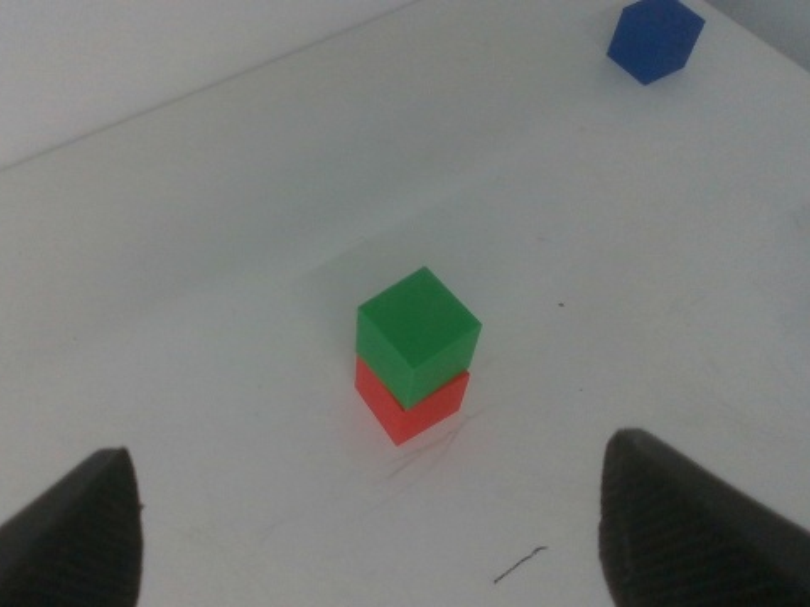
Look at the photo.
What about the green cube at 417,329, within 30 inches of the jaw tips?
yes
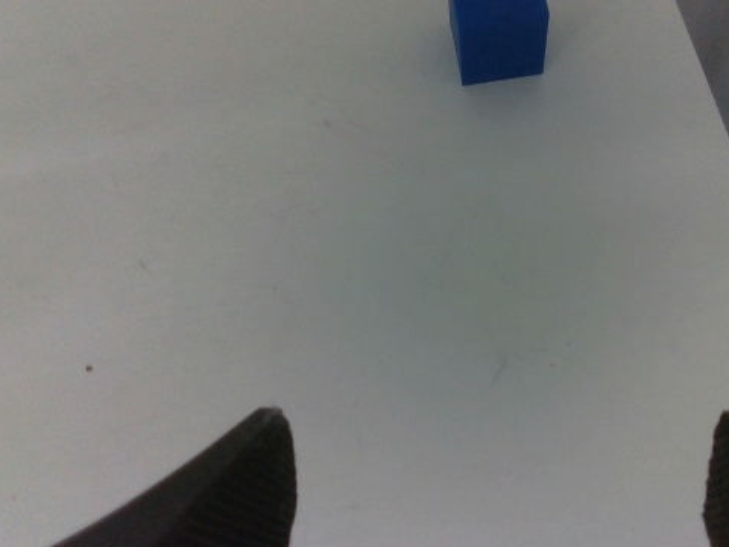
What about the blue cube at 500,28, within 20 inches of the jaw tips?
yes
